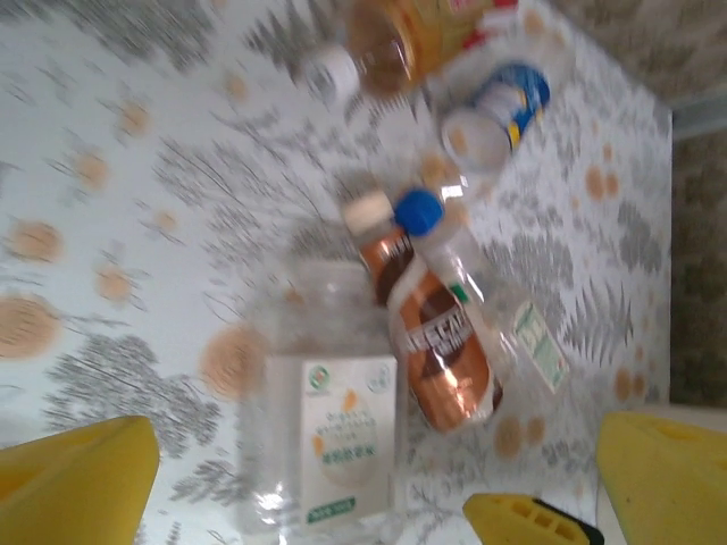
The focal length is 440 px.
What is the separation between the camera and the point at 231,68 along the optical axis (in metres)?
0.263

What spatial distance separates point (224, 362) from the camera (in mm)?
252

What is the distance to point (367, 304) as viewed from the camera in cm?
31.2

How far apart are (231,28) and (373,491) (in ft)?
0.925

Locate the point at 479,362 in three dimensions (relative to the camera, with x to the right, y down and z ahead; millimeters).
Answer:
(72, 57, 283)

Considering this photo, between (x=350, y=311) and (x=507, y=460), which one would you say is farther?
(x=507, y=460)

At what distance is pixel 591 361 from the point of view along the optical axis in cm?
48.2

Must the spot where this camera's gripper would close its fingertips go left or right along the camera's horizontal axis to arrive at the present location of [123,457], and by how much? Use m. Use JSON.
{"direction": "left", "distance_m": 0.047}

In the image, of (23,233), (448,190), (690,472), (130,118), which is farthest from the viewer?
(448,190)

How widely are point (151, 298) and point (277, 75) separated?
0.158 metres

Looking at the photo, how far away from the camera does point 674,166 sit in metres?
0.708

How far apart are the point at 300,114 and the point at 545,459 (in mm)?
381

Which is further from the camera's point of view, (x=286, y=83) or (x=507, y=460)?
(x=507, y=460)

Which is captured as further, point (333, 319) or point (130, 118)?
point (333, 319)

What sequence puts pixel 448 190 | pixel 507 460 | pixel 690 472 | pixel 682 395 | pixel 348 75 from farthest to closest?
pixel 682 395
pixel 507 460
pixel 448 190
pixel 348 75
pixel 690 472

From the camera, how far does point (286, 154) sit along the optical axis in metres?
0.282

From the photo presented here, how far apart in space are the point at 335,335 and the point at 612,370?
14.87 inches

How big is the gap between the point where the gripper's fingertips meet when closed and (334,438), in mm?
150

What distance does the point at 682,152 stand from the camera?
703 mm

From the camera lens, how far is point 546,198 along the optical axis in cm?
44.8

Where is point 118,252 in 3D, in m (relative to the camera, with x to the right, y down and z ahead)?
(-0.127, -0.011, 0.224)

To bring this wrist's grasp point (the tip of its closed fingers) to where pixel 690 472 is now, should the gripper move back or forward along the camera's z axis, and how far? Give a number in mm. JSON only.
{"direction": "back", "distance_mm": 25}

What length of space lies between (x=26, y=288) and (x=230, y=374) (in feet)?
0.350

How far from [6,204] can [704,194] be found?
0.829 m

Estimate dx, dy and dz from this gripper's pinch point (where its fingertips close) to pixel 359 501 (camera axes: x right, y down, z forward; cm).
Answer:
(-0.6, 8.9, 14.4)

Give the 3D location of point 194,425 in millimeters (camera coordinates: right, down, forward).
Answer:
(-95, 83, 241)

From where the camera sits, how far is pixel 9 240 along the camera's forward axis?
0.199 meters
